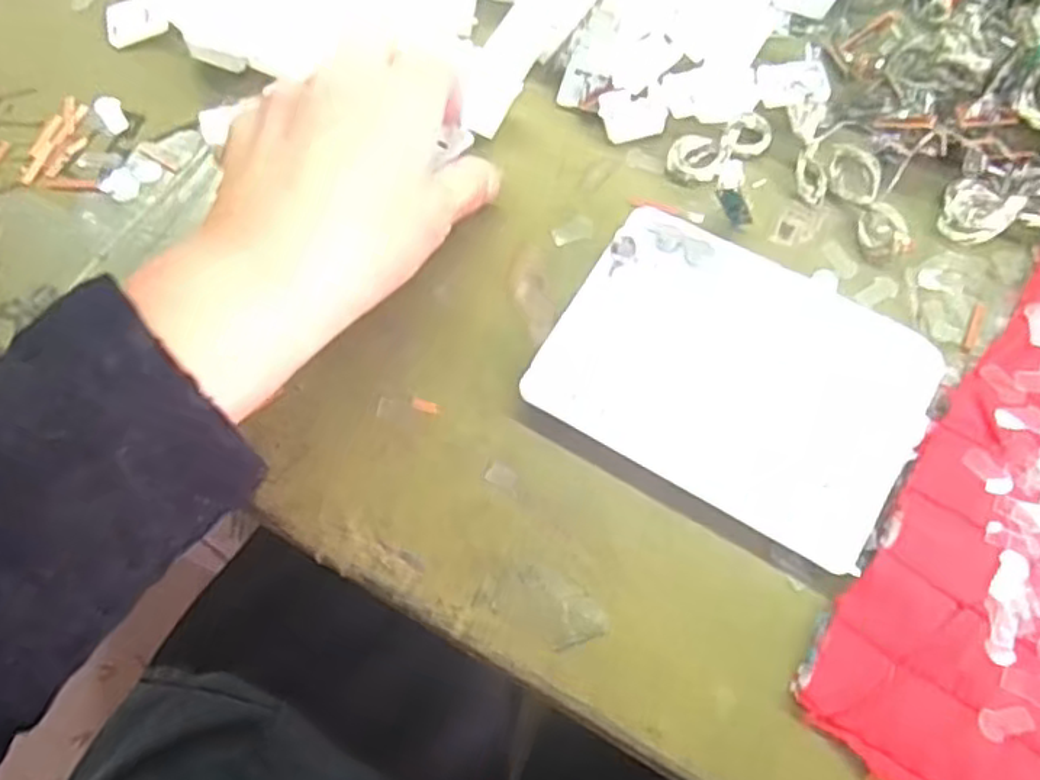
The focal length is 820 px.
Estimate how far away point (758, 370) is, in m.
0.301
